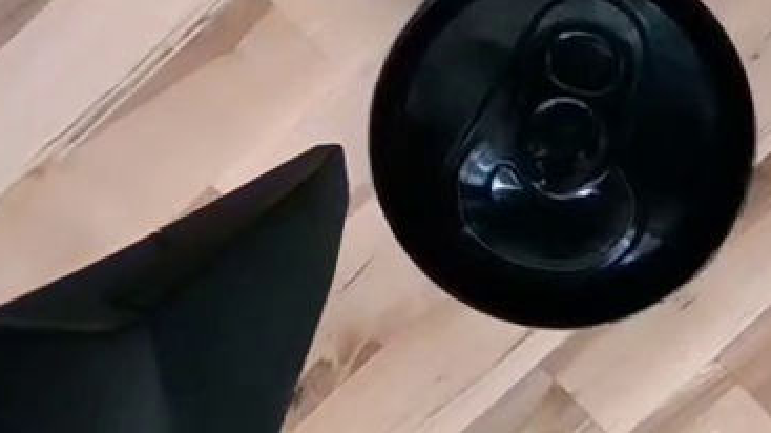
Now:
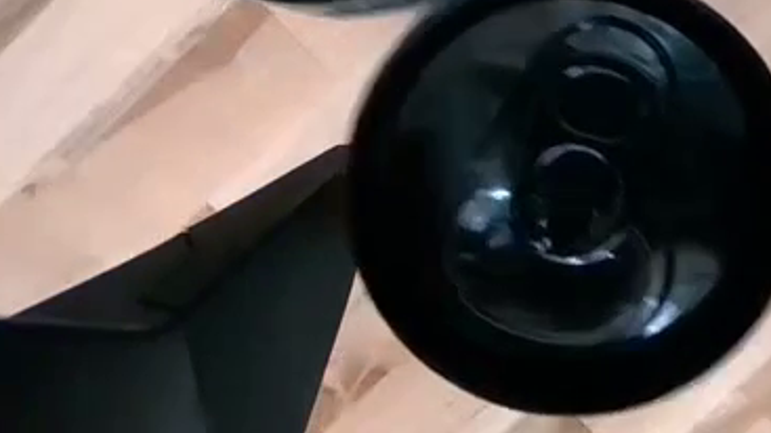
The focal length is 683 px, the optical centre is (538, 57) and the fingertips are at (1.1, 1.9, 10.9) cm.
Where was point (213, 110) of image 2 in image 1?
[218, 94]
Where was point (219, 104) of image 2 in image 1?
[224, 88]
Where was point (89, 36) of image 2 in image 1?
[97, 24]
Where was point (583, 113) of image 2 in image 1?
[570, 71]
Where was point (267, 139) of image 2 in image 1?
[271, 123]
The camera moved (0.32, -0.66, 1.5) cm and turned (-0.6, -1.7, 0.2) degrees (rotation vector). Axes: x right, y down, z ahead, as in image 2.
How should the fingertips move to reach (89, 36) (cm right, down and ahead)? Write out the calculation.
Same point in image 1: (97, 24)
Lens distortion: small
With the camera's turn undone = (97, 24) rotated by (0.6, 1.7, -0.2) degrees = (125, 19)
Parallax in x = 125 - 89 = 36 px
Pixels from centre = 125 - 538 = -413 px
Depth = (focal length * move right - pixels from centre * move ahead) / parallax = (683 * 0.32 - (-413) * 1.5) / 36 = (218.56 - (-619.5)) / 36 = 838.06 / 36 = 23.3 cm
Right of the camera: about -15.5 cm
Down from the camera: about -0.7 cm
From the fingertips = (right, down, depth) - fingertips = (-15.5, -0.7, 23.3) - (1.1, 1.9, 10.9) = (-16.6, -2.6, 12.4) cm
If I closed now, would that point be between the fingertips? no
